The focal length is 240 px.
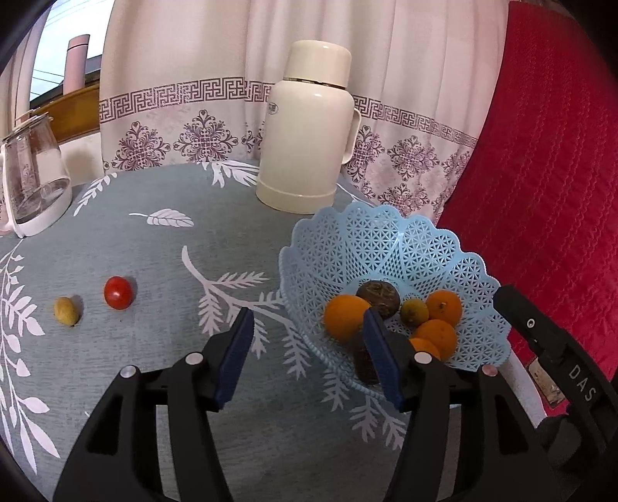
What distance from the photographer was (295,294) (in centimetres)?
16.3

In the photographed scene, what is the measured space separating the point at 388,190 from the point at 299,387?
0.70 meters

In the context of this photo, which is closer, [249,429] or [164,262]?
[249,429]

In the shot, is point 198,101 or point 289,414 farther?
point 198,101

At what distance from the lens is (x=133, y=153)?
0.38 m

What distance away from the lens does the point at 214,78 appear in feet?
1.18

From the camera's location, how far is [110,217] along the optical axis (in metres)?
0.25

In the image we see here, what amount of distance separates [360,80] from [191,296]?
0.56 meters

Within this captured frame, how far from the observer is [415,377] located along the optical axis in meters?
0.07

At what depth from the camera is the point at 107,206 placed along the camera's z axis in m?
0.27

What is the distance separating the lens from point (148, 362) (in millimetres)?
135

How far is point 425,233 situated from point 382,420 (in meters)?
0.20

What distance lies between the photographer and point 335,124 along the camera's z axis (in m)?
0.28

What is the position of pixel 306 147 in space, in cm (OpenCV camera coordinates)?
(0.0, -13.6, 28.7)

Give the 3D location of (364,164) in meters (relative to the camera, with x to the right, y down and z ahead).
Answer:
(0.144, -0.221, 0.554)

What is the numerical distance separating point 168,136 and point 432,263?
54.3cm

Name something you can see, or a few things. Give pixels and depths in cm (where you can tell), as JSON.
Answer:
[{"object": "dark brown fruit", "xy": [379, 297], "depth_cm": 19.3}, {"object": "small yellow-green fruit", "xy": [414, 312], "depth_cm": 18.7}, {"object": "small yellow fruit", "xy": [67, 311]}, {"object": "glass jug", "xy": [35, 174]}, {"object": "grey leaf-patterned tablecloth", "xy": [162, 263], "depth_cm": 21.1}, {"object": "cream thermos", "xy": [305, 143], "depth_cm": 28.3}]

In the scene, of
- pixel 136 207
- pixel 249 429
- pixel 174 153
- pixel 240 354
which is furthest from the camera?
pixel 174 153
